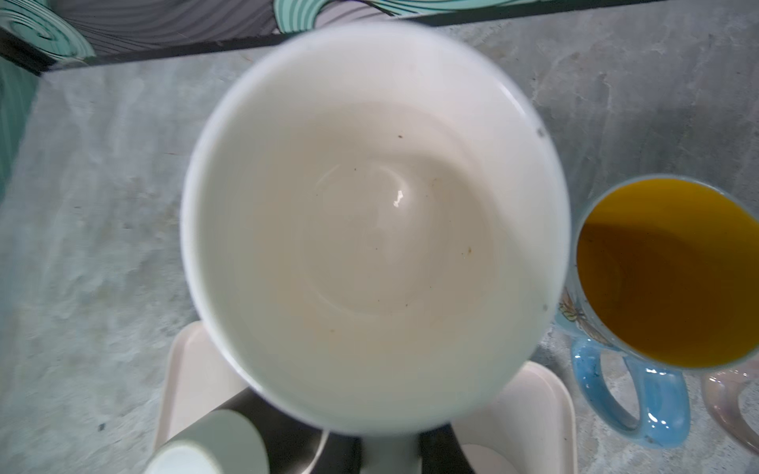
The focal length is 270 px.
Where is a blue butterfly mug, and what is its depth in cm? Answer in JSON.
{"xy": [662, 279], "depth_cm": 17.4}
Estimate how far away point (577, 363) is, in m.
0.198
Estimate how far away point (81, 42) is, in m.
0.423
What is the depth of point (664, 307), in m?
0.166
